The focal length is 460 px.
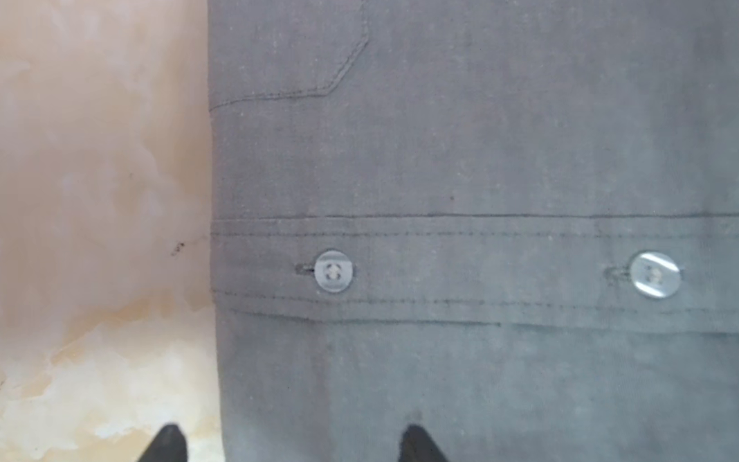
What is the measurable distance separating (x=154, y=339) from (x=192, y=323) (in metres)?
0.018

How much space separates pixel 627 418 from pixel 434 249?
74mm

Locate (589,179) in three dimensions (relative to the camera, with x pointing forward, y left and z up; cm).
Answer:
(16.2, -6.8, 1.6)

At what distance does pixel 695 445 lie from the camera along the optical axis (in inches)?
6.48

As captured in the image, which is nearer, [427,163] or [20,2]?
[427,163]

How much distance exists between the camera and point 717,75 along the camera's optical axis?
17.0 cm

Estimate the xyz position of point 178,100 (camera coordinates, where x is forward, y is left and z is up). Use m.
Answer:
(0.192, 0.086, 0.055)

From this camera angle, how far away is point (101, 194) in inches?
7.38

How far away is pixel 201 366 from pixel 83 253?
0.227 feet

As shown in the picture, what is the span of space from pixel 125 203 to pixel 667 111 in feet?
0.674

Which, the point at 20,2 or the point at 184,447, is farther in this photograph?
the point at 20,2

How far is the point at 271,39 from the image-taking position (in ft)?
0.484

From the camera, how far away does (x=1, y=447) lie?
0.181 m

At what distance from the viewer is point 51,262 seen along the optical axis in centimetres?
18.4

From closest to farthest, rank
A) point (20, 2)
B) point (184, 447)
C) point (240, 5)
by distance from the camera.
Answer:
1. point (184, 447)
2. point (240, 5)
3. point (20, 2)

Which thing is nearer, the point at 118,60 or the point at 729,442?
the point at 729,442

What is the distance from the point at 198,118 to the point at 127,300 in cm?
8.1

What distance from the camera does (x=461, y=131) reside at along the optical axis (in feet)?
0.518

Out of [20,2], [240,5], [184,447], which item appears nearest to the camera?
[184,447]

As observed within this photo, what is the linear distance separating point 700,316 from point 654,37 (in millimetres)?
84

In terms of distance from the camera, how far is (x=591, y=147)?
0.163 m

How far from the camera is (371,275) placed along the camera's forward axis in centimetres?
15.4

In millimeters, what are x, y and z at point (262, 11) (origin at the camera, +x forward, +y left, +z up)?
(146, 36, 69)
